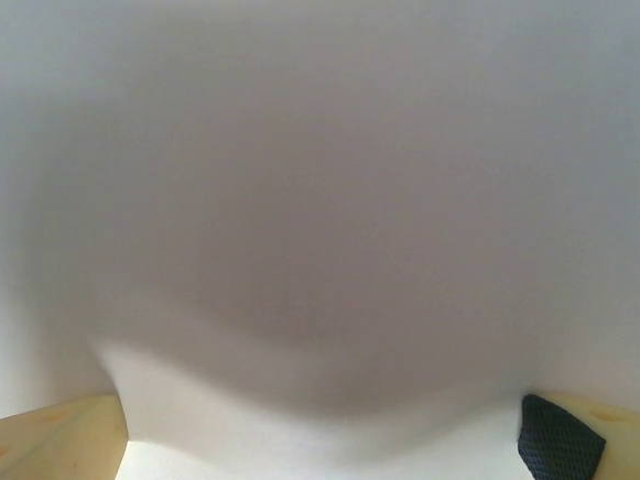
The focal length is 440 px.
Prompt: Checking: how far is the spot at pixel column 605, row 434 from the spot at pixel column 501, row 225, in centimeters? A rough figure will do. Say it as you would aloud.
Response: four centimetres

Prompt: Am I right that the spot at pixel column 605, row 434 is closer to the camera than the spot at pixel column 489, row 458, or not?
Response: yes

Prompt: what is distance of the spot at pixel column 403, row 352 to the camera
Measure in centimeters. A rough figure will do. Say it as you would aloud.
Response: nine centimetres

